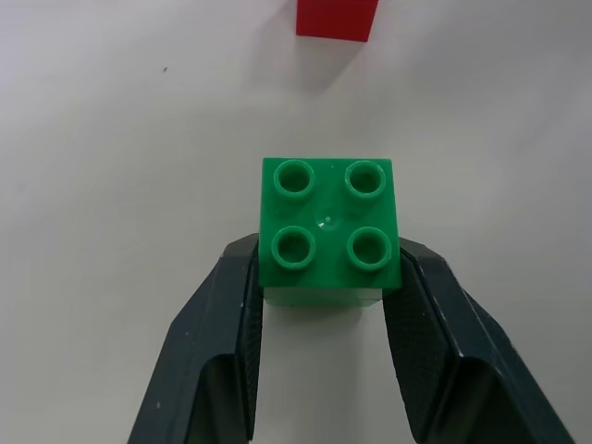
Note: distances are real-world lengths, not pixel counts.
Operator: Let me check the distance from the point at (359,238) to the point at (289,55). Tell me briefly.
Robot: 11.2 cm or so.
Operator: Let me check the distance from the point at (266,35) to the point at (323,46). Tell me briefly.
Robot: 2.7 cm or so.
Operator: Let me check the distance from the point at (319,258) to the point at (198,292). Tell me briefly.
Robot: 2.7 cm or so.
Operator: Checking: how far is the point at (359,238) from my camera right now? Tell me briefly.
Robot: The camera is 8.1 cm from the point at (359,238).
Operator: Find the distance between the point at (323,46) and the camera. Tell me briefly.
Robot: Roughly 16.1 cm from the viewpoint.
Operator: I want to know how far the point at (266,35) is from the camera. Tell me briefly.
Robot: I'd say 16.6 cm.
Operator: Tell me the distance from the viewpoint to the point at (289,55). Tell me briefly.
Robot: That's 16.1 cm.
